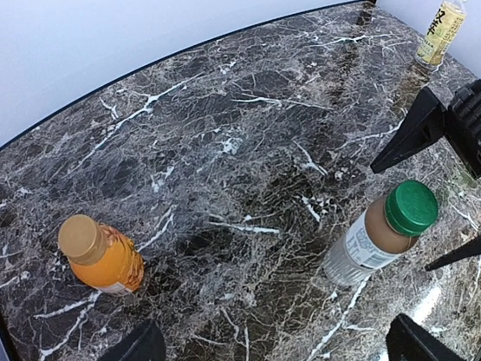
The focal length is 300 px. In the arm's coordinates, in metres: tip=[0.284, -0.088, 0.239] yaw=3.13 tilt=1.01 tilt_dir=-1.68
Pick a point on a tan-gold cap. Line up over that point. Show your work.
Tan-gold cap: pixel (81, 239)
Where the gripper would land: (246, 347)
Gap right in the picture ≈ -0.142 m
Gap up in the picture ≈ 0.067 m
Picture right, in the arm's axes = (cos(yaw), sin(yaw)) = (cos(3.13), sin(3.13)) = (-1.000, 0.012)
Picture up, in the arm's axes = (-sin(yaw), cos(yaw)) = (-0.012, -1.000)
Move = gap right · picture right + gap up · picture up = -0.142 · (-1.000, 0.012) + 0.067 · (-0.012, -1.000) = (0.141, -0.069) m
Target = tip + move = (0.284, -0.088) + (0.141, -0.069) = (0.425, -0.157) m
Length of the move = √(0.141² + (-0.069)²) = 0.157 m
Lined up already (within 0.02 m)? 0.157 ≥ 0.02, so no
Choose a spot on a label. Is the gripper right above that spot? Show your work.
Label: pixel (362, 250)
Where the gripper would land: (246, 347)
Gap right in the picture ≈ 0.096 m
Gap up in the picture ≈ 0.077 m
Picture right, in the arm's axes = (cos(yaw), sin(yaw)) = (cos(3.13), sin(3.13)) = (-1.000, 0.012)
Picture up, in the arm's axes = (-sin(yaw), cos(yaw)) = (-0.012, -1.000)
Move = gap right · picture right + gap up · picture up = 0.096 · (-1.000, 0.012) + 0.077 · (-0.012, -1.000) = (-0.097, -0.076) m
Target = tip + move = (0.284, -0.088) + (-0.097, -0.076) = (0.187, -0.164) m
Length of the move = √((-0.097)² + (-0.076)²) = 0.123 m
Lined up (within 0.02 m)? 0.123 ≥ 0.02, so no
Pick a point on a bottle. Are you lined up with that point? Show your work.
Bottle: pixel (386, 231)
Where the gripper would land: (246, 347)
Gap right in the picture ≈ 0.101 m
Gap up in the picture ≈ 0.079 m
Picture right, in the arm's axes = (cos(yaw), sin(yaw)) = (cos(3.13), sin(3.13)) = (-1.000, 0.012)
Picture up, in the arm's axes = (-sin(yaw), cos(yaw)) = (-0.012, -1.000)
Move = gap right · picture right + gap up · picture up = 0.101 · (-1.000, 0.012) + 0.079 · (-0.012, -1.000) = (-0.102, -0.078) m
Target = tip + move = (0.284, -0.088) + (-0.102, -0.078) = (0.182, -0.166) m
Length of the move = √((-0.102)² + (-0.078)²) = 0.128 m
Lined up (within 0.02 m)? 0.128 ≥ 0.02, so no
